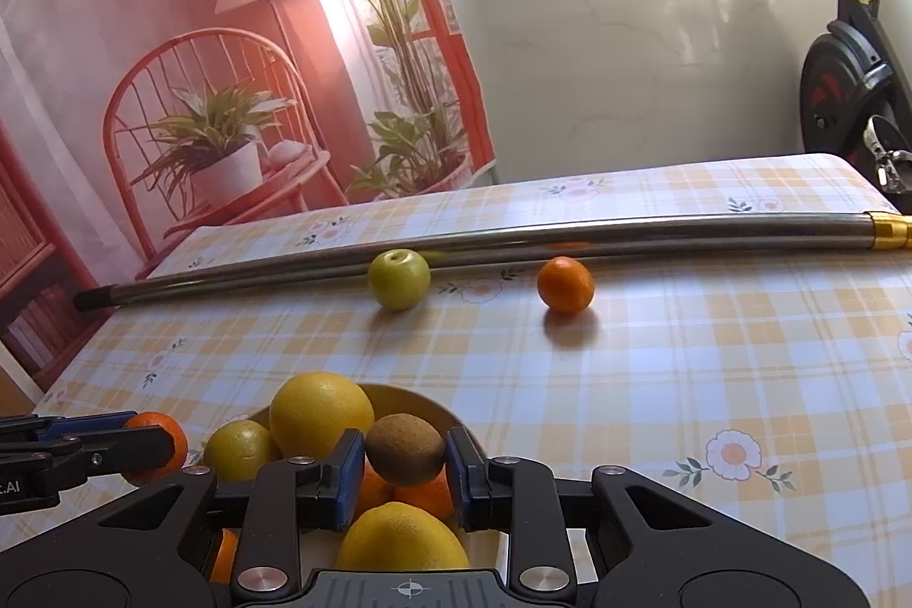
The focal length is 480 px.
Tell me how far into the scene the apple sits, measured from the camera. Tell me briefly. Roughly 34.8 cm.
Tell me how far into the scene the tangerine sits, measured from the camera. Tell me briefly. Roughly 29.4 cm.
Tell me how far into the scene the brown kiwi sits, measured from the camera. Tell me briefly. Roughly 13.4 cm.
